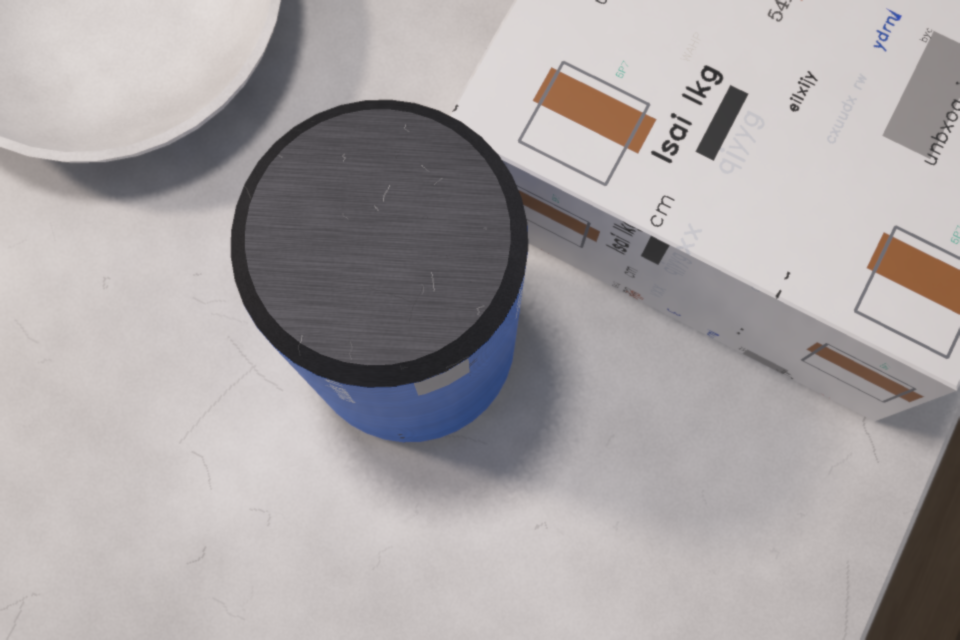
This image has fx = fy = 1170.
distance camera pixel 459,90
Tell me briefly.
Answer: That's 39.1 cm.
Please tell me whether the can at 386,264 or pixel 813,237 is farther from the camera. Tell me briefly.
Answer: Pixel 813,237 is farther.
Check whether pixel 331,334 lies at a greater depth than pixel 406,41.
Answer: No.
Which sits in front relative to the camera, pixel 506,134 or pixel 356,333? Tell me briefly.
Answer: Pixel 356,333 is in front.
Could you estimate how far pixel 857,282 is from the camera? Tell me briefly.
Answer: Its depth is about 30.8 cm.
